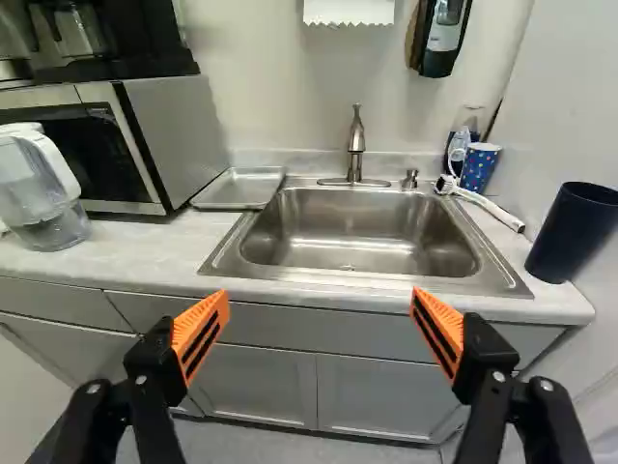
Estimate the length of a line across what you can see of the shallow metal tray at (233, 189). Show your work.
Real size ≈ 24.3 cm
Opposite edges: (201, 190), (278, 188)
Size in the image = sqrt((278 - 201)^2 + (190 - 188)^2) = 77 px
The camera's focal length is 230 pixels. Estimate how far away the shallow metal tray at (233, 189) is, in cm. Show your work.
Distance = focal length * real size / size in the image = 230 * 24.3 / 77 = 72.6 cm
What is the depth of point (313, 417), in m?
0.787
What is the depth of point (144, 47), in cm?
52.6
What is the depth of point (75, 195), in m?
0.472
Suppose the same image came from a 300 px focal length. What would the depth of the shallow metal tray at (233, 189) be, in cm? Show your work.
Distance = focal length * real size / size in the image = 300 * 24.3 / 77 = 94.7 cm
